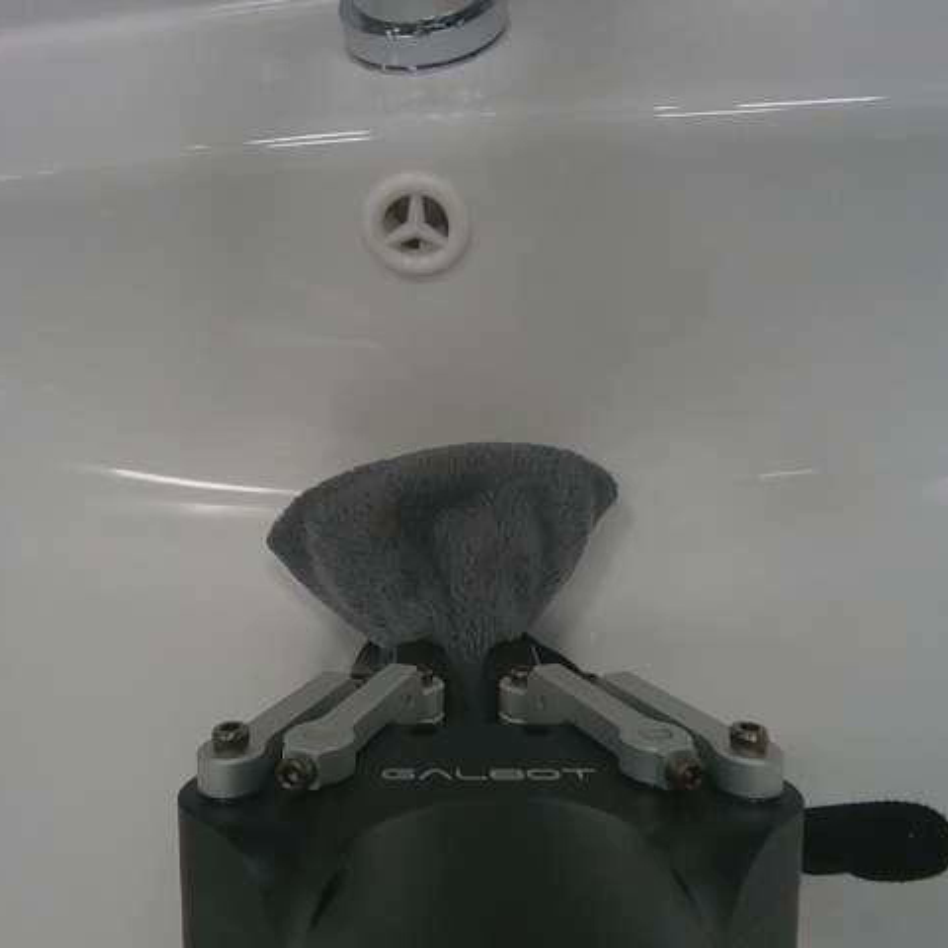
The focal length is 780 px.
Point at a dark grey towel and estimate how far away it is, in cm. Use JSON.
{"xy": [443, 544], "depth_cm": 18.6}
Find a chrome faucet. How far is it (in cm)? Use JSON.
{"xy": [390, 34], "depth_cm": 22.6}
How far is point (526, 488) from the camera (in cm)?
19.5
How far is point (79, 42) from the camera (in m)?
0.270
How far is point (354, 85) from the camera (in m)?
0.228
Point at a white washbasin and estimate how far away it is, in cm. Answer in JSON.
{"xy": [759, 277], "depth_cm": 21.1}
